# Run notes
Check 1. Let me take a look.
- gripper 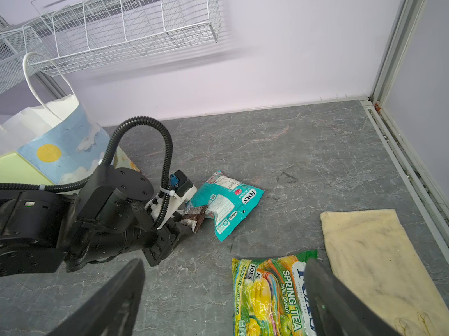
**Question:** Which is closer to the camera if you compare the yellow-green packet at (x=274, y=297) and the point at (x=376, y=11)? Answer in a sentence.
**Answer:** Of the yellow-green packet at (x=274, y=297) and the point at (x=376, y=11), the lower depth value goes to the yellow-green packet at (x=274, y=297).

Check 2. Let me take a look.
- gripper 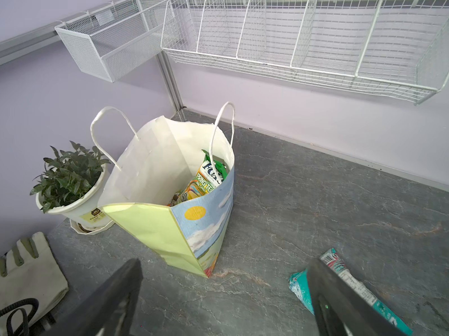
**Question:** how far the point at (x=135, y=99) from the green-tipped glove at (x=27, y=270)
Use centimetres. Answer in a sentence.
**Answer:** distance from the point at (x=135, y=99) to the green-tipped glove at (x=27, y=270) is roughly 56.5 centimetres

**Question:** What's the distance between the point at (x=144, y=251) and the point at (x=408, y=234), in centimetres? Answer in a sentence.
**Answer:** The distance of the point at (x=144, y=251) from the point at (x=408, y=234) is about 63.1 centimetres.

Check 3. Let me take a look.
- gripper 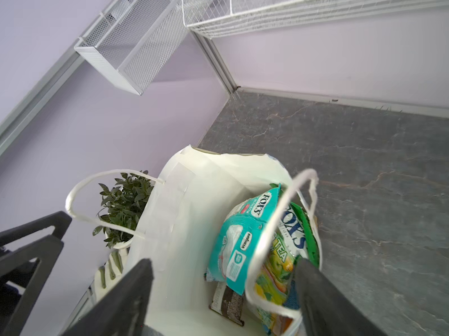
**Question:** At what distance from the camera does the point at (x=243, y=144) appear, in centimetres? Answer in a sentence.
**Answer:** The camera is separated from the point at (x=243, y=144) by 56.0 centimetres.

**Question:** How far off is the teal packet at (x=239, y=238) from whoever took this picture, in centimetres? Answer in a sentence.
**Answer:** The photo places the teal packet at (x=239, y=238) at a depth of 24.1 centimetres.

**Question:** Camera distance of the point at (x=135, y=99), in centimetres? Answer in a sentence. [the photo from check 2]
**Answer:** From the look of it, the point at (x=135, y=99) is 70.9 centimetres from the camera.

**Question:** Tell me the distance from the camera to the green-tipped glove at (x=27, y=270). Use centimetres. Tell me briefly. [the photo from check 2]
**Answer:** The green-tipped glove at (x=27, y=270) sits 49.2 centimetres from the camera.

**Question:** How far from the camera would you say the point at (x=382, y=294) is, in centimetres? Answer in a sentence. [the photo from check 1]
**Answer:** The camera is separated from the point at (x=382, y=294) by 28.9 centimetres.

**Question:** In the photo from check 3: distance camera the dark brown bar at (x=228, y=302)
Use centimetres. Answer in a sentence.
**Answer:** The dark brown bar at (x=228, y=302) appears at a camera distance of 28.9 centimetres.

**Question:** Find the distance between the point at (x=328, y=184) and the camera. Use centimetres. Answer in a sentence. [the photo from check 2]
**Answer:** Measured from the camera, the point at (x=328, y=184) is 53.6 centimetres away.

